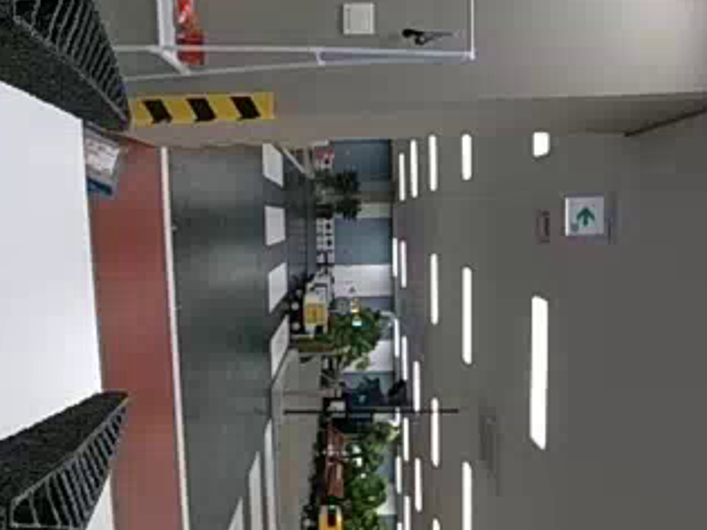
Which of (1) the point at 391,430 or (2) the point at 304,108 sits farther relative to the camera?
(1) the point at 391,430

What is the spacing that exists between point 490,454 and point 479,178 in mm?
3255

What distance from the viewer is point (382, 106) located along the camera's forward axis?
2.01 metres

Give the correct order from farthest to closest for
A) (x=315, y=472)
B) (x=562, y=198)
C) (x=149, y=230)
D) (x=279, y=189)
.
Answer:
(x=315, y=472) > (x=279, y=189) > (x=562, y=198) > (x=149, y=230)

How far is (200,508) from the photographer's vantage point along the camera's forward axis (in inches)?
137.87

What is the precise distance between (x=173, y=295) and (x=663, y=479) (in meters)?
2.96

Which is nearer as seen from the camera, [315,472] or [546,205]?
[546,205]

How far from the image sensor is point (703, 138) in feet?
7.35

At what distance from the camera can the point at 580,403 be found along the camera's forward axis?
3.53m

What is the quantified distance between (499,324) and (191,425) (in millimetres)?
3405

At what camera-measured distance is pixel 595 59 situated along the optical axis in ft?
6.48

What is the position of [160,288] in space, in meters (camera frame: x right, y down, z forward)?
(-1.155, 0.140, 2.840)

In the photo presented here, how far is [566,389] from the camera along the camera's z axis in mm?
3737

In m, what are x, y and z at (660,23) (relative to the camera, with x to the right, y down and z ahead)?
(1.206, -0.951, 1.957)

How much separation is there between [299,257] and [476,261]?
540.0 cm

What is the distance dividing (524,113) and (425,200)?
24.268 feet

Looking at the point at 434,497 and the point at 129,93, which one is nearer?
the point at 129,93

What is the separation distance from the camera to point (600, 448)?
326.9 cm

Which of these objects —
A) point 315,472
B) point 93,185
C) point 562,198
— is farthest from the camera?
point 315,472

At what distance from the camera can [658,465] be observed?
2.66 m

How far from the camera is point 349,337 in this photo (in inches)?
366.72

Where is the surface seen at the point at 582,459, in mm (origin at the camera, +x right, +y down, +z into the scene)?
(1607, 1368, 3509)

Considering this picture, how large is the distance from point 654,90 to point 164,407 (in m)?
2.94
